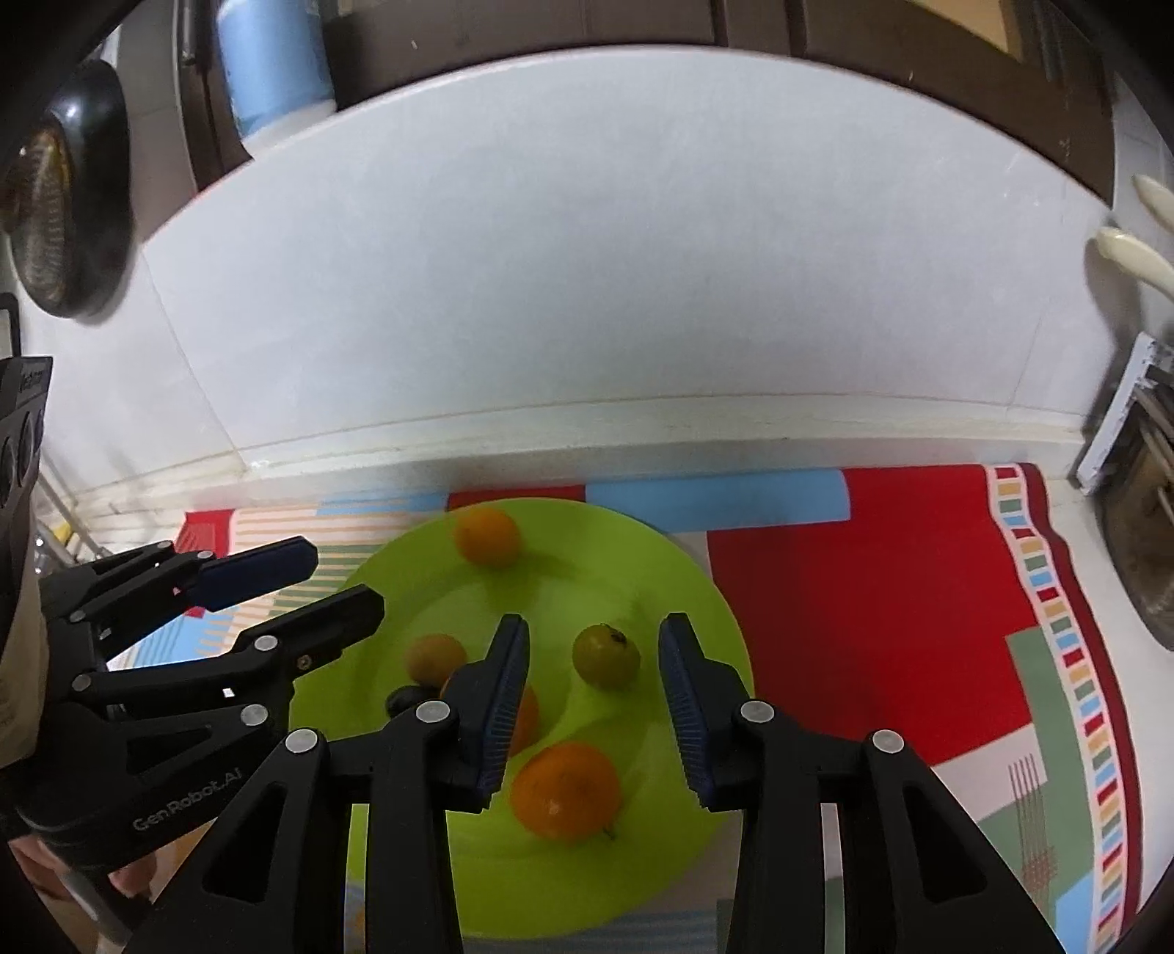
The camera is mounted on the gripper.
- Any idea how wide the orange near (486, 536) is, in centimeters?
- I'd put it at 3.7 centimeters.
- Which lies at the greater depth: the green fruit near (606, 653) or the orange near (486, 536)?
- Farther: the orange
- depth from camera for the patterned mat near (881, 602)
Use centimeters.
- Maybe 20.1 centimeters.
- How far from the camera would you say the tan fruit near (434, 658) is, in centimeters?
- Roughly 18.2 centimeters from the viewpoint.
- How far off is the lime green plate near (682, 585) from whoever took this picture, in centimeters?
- Close to 20.7 centimeters.
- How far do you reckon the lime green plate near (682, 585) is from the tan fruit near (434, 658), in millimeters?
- About 118 millimeters apart.
